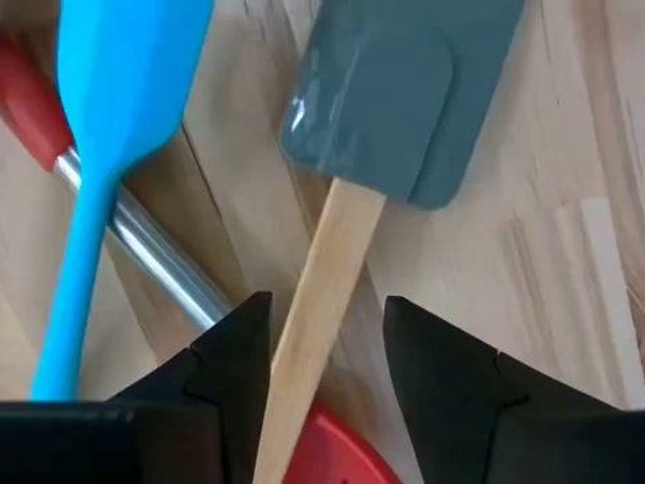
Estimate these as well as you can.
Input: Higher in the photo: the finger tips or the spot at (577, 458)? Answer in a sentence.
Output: The finger tips are higher in the photo.
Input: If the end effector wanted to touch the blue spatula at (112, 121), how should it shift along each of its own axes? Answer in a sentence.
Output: Move the gripper 2.3 inches to the left, 1.8 inches up and 0.9 inches forward.
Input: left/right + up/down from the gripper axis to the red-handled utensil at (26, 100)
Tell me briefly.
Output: You'd move 3.5 inches to the left and 2.1 inches up.
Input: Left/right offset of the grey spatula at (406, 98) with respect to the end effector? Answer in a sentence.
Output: The side offset from the fingertips to the grey spatula at (406, 98) works out to 1.0 inches to the right.
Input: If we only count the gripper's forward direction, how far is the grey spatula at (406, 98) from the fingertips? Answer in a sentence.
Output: In the gripper's forward direction, the gap from the tips to the grey spatula at (406, 98) measures 1.7 inches.
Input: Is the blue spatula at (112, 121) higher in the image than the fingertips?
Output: Yes.
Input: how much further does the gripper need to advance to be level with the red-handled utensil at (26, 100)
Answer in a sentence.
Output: The forward distance from the fingertips along the gripper's pointing direction to the red-handled utensil at (26, 100) is 1.5 inches.
